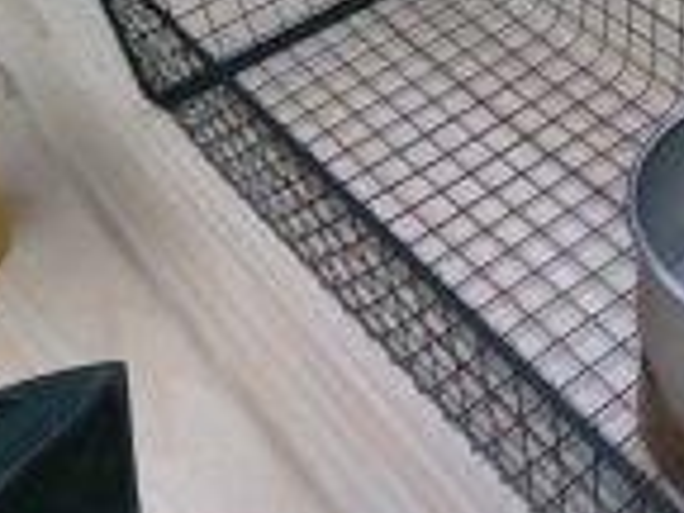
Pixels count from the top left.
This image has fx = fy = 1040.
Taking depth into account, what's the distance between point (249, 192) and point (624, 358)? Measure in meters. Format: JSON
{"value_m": 0.146}

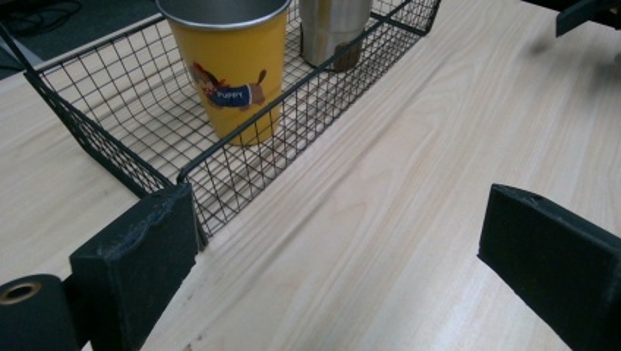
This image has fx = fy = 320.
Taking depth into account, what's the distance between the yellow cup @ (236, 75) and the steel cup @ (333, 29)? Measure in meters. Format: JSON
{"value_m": 0.138}

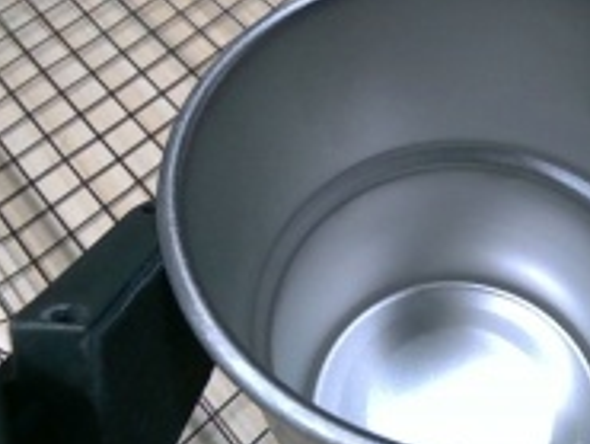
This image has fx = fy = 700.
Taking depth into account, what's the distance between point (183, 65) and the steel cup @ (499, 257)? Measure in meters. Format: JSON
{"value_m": 0.166}

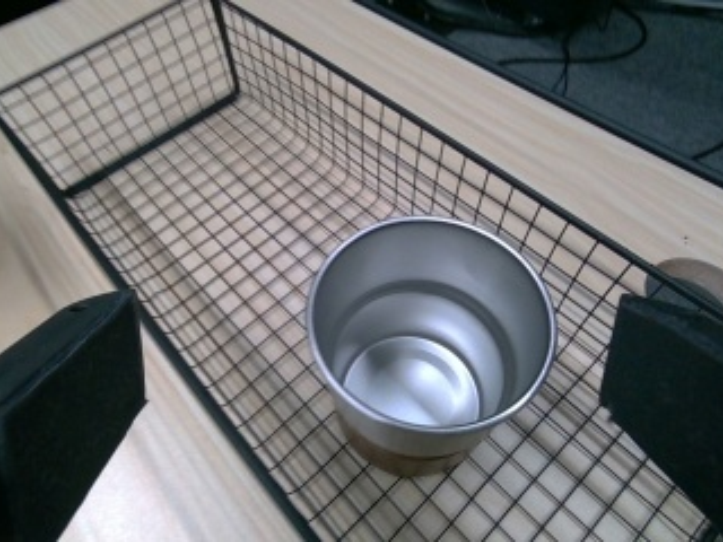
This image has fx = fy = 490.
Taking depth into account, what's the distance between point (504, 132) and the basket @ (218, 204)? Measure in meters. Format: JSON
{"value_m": 0.193}

